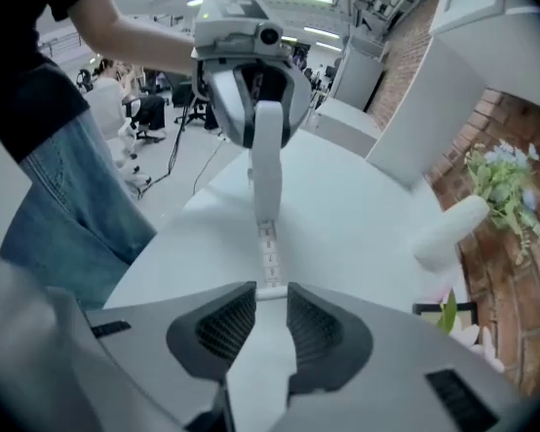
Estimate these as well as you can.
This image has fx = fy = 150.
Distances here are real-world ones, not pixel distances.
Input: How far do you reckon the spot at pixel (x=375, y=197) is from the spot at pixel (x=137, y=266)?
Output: 542 millimetres
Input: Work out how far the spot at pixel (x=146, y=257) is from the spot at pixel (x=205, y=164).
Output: 1507 millimetres
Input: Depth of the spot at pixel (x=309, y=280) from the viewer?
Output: 209 millimetres
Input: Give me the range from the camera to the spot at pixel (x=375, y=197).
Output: 361 millimetres
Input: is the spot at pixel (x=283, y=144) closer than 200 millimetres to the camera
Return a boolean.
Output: true
